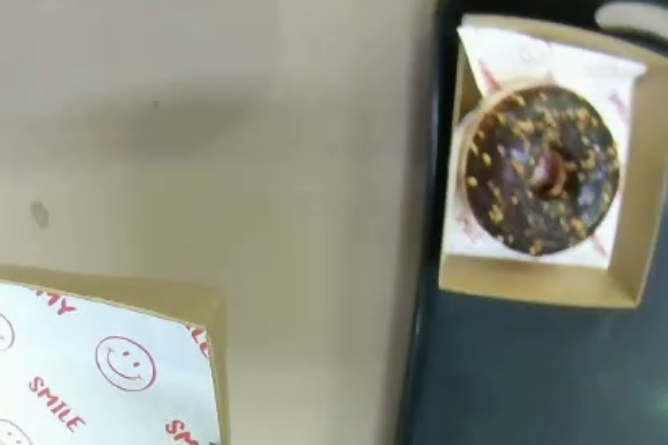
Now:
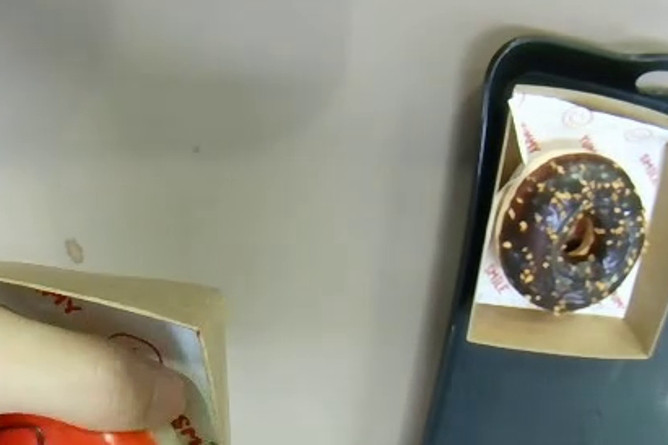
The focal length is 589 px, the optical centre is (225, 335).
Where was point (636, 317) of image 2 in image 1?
[620, 264]
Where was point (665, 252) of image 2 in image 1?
[644, 194]
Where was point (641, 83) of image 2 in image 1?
[602, 21]
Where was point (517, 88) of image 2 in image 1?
[467, 19]
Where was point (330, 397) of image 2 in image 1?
[303, 361]
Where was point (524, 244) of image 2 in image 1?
[489, 178]
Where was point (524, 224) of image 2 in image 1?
[487, 158]
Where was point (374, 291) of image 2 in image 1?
[342, 245]
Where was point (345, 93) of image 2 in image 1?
[300, 42]
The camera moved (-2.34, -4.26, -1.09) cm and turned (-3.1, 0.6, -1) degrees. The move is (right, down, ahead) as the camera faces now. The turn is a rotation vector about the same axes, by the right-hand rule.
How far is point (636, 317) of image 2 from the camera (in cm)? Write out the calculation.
In image 1: (620, 264)
Lens distortion: too large to triangulate
Depth by eye ≈ 30.7 cm
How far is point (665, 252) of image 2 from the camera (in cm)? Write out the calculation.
In image 1: (644, 194)
Lens distortion: too large to triangulate
Depth by eye ≈ 27.9 cm
